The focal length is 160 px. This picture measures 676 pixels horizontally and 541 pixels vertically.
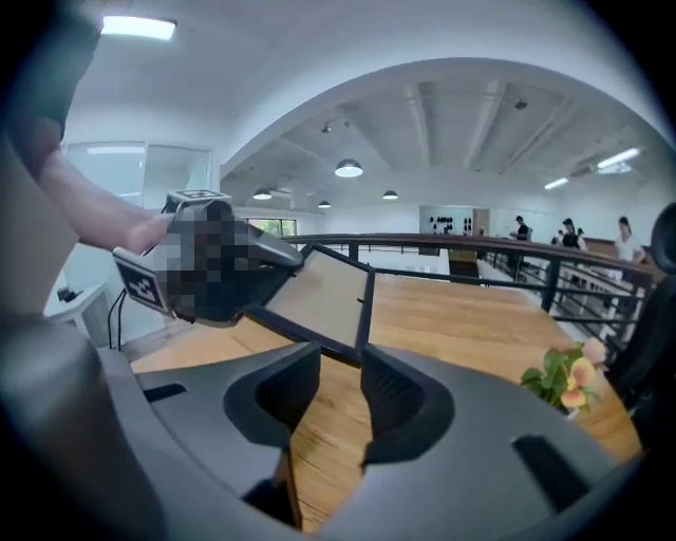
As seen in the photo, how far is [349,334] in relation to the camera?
0.139m

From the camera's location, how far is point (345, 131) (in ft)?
9.932

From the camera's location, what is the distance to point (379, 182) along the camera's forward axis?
17.563 ft

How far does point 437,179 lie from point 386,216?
2.292 m

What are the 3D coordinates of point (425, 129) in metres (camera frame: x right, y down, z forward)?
(1.971, -3.160, 2.734)

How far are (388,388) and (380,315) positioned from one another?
40.6 centimetres

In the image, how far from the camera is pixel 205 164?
65.95 inches

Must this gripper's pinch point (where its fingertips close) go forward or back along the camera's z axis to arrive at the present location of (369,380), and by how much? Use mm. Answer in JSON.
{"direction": "back", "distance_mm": 18}

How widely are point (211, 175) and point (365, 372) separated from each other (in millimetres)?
2783

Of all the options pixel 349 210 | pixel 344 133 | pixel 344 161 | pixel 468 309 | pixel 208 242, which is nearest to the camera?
pixel 208 242

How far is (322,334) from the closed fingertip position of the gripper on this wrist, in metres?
0.024

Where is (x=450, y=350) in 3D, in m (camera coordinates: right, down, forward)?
(0.244, 0.186, 0.286)

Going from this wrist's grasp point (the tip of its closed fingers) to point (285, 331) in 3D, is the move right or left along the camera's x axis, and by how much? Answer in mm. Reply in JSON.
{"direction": "left", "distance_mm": 36}

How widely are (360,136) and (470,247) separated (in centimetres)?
395.8

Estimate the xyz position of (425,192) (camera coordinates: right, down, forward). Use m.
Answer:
(3.045, -2.619, 4.995)

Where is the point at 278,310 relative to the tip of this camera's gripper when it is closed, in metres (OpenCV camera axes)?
(-0.047, -0.014, 0.026)

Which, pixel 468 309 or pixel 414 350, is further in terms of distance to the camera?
pixel 468 309

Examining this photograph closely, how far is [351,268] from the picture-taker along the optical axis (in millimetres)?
232

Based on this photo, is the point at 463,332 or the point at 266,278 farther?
the point at 463,332

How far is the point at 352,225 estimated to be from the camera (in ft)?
20.843

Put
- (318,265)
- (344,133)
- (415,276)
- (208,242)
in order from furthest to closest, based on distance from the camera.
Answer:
(344,133) → (415,276) → (318,265) → (208,242)

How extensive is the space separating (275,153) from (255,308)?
15.975ft

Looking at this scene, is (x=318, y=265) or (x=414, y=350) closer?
(x=318, y=265)

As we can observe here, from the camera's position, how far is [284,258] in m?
0.165

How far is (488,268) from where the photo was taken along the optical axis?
3573 millimetres

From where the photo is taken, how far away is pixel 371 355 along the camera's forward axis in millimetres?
89

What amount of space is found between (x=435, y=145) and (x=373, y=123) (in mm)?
1893
